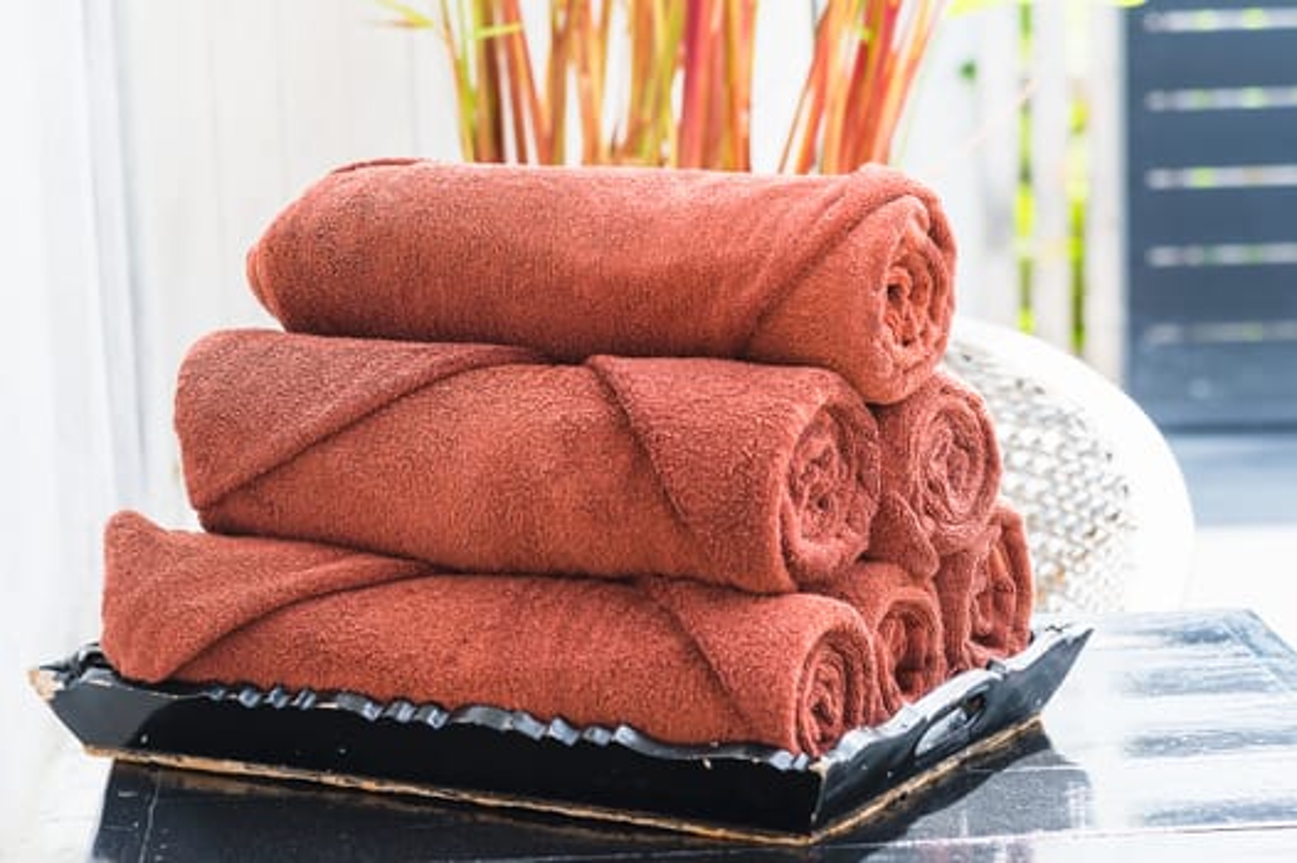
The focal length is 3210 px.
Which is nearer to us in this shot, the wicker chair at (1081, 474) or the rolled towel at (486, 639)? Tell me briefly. The rolled towel sits closer.
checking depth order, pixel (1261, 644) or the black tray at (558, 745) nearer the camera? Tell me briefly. Looks like the black tray at (558, 745).
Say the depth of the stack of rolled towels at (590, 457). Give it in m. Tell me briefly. I'd say 1.51 m.
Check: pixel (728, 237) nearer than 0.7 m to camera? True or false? False.
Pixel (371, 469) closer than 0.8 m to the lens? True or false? False.
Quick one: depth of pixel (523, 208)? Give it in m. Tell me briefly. Close to 1.57 m.
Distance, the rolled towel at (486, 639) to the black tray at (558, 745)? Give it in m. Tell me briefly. Somewhere around 0.07 m.
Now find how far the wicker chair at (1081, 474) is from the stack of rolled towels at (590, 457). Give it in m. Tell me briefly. It's about 0.92 m.
